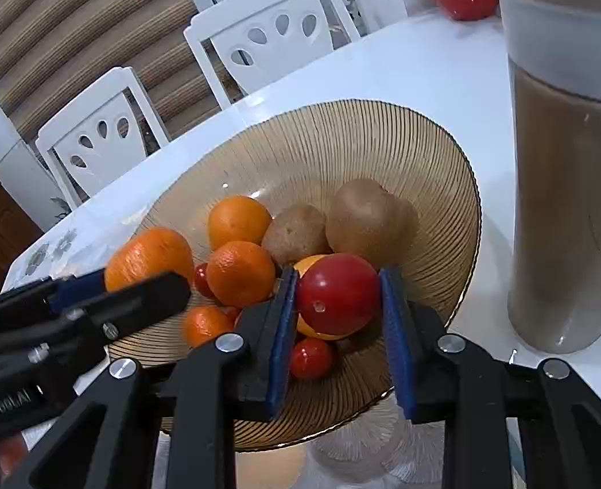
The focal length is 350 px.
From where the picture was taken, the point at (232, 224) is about 268 millimeters away.
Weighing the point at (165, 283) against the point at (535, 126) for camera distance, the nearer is the point at (535, 126).
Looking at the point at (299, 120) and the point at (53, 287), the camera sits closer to the point at (53, 287).
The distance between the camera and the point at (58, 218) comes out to 1869 millimeters.
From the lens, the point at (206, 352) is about 81 millimeters away.
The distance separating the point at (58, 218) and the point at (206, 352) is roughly 2348 millimeters.
